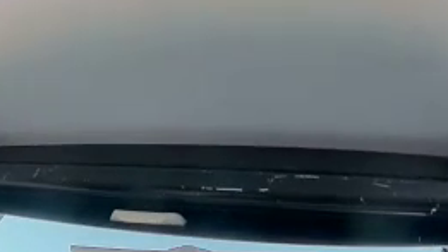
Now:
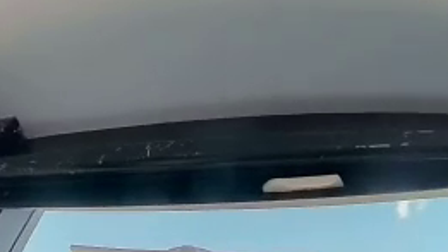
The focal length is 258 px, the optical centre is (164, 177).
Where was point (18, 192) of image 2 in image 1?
out of view
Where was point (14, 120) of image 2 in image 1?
out of view
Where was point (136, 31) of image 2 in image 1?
[56, 66]
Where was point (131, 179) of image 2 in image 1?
[22, 195]
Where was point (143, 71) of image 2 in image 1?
[65, 99]
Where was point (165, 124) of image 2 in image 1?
[88, 146]
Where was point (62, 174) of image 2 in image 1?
out of view
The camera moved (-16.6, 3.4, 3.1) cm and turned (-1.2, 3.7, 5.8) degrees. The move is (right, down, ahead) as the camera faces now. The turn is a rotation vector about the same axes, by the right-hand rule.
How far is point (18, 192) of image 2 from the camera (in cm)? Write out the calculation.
Match in image 1: out of view, so can't triangulate
Depth by eye ≈ 30.1 cm
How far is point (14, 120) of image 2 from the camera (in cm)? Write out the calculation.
Match in image 1: out of view, so can't triangulate
Depth by eye ≈ 41.7 cm
